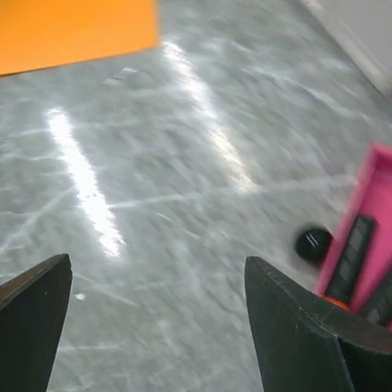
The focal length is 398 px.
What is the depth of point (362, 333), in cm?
7.5
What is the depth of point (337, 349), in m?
0.07
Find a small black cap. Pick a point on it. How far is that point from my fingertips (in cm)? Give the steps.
Where the fingertips would meet: at (155, 265), depth ≈ 14.9 cm
Small black cap: at (313, 244), depth ≈ 29.9 cm
Forward = object depth − fingertip depth = 29.9 − 14.9 = 15.0 cm
Right of the fingertips ≈ 11.4 cm
Down from the fingertips ≈ 0.3 cm
Distance = √(forward² + right² + down²) = √(15.0² + 11.4² + 0.3²) = 18.8 cm
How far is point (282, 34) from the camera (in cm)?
36.3
